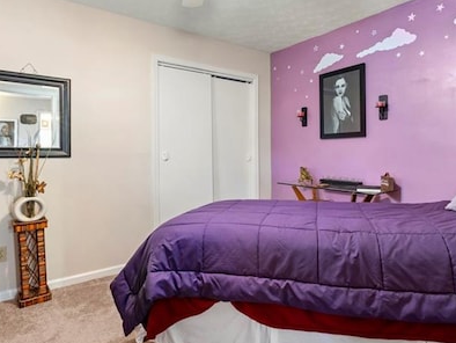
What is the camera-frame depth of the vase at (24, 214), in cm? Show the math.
Opposite edges: (11, 209), (45, 209)
Actual span across the line of sight ≈ 25.9 cm
Apparent span = 45 − 11 = 34 px
Focal length ≈ 300 px
Depth = focal length × actual span / apparent span = 300 × 25.9 / 34 = 228.5 cm
